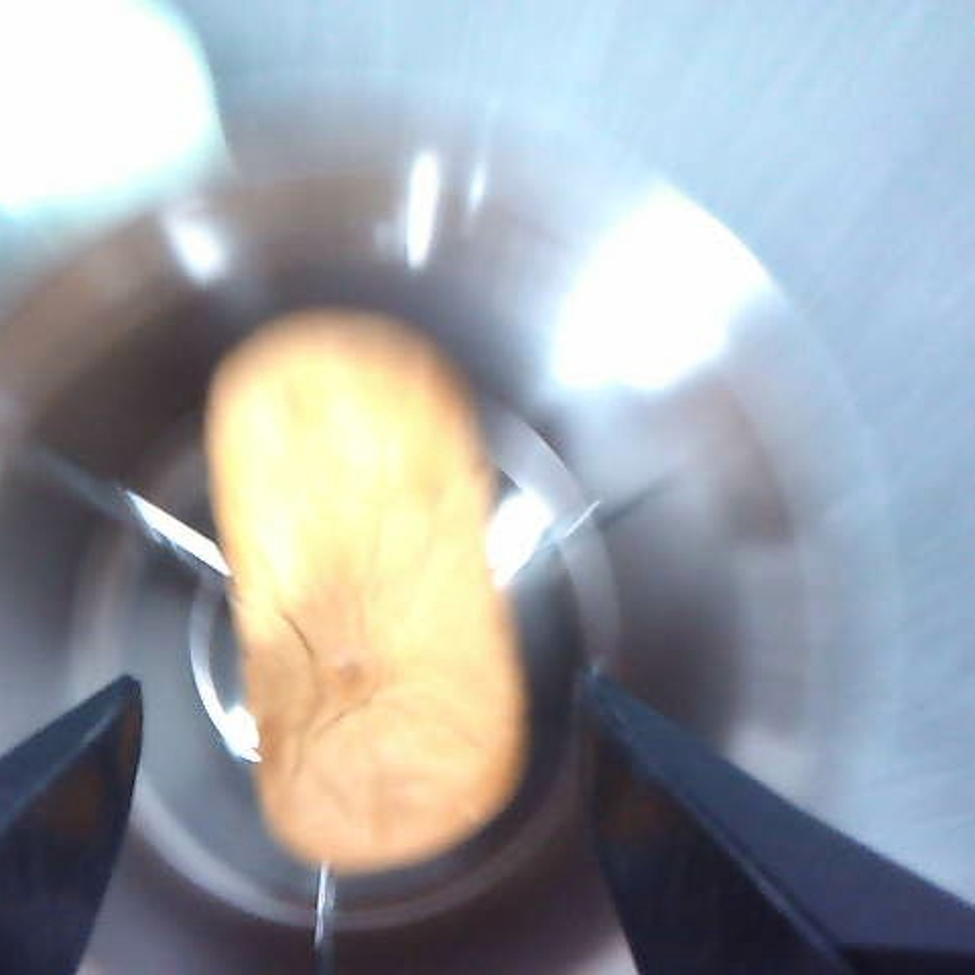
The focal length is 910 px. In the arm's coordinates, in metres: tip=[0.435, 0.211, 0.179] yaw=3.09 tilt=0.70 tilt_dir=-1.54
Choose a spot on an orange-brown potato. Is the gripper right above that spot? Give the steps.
Orange-brown potato: at (370, 588)
Spot straight below the gripper: (366, 712)
Error right in the picture ≈ 0.000 m
Error up in the picture ≈ 0.019 m
Picture right, in the arm's axes = (cos(yaw), sin(yaw)) = (cos(3.09), sin(3.09)) = (-0.999, 0.052)
Picture up, in the arm's axes = (-sin(yaw), cos(yaw)) = (-0.052, -0.999)
Move = error right · picture right + error up · picture up = 0.000 · (-0.999, 0.052) + 0.019 · (-0.052, -0.999) = (-0.001, -0.019) m
Goal = tip + move = (0.435, 0.211) + (-0.001, -0.019) = (0.434, 0.192) m
Length of the move = √((-0.001)² + (-0.019)²) = 0.019 m
Lined up (within 0.02 m)? 0.019 < 0.02, so yes
